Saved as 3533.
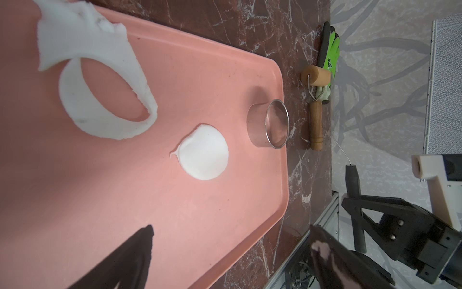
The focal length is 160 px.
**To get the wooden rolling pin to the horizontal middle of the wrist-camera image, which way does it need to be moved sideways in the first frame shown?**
left

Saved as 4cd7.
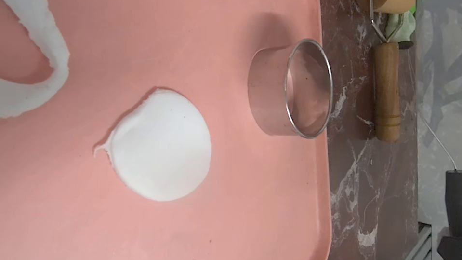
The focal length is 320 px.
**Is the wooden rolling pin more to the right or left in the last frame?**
right

